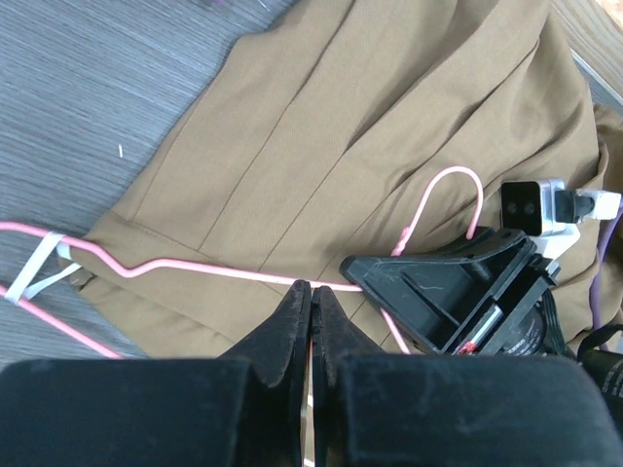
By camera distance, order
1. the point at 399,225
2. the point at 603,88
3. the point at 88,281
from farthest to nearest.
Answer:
the point at 603,88 → the point at 399,225 → the point at 88,281

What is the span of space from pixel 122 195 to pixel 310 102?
0.418 feet

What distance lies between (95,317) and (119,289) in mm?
20

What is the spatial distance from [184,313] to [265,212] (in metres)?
0.079

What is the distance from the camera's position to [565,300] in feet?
1.266

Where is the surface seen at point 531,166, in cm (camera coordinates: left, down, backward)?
(-17.9, -5.4, -33.7)

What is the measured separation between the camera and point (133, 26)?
9.12 inches

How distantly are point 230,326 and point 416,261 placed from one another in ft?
0.407

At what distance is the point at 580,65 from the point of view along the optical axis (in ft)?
1.300

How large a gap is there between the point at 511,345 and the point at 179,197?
0.226m

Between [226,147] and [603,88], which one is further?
[603,88]

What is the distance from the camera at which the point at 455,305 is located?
272 millimetres

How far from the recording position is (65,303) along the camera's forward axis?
0.757 ft

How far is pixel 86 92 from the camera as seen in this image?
8.87 inches

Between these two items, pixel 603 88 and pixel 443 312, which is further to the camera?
pixel 603 88

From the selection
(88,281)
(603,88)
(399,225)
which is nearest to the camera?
(88,281)

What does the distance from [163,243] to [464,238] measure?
213mm

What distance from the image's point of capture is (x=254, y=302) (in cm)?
27.3

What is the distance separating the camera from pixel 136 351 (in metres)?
0.250

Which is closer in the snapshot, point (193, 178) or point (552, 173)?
point (193, 178)

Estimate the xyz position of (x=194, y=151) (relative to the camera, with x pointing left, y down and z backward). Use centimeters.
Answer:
(7.0, -4.9, -25.2)

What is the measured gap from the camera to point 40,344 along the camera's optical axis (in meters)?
0.227

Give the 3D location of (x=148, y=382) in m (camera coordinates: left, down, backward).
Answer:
(0.016, 0.014, -0.040)
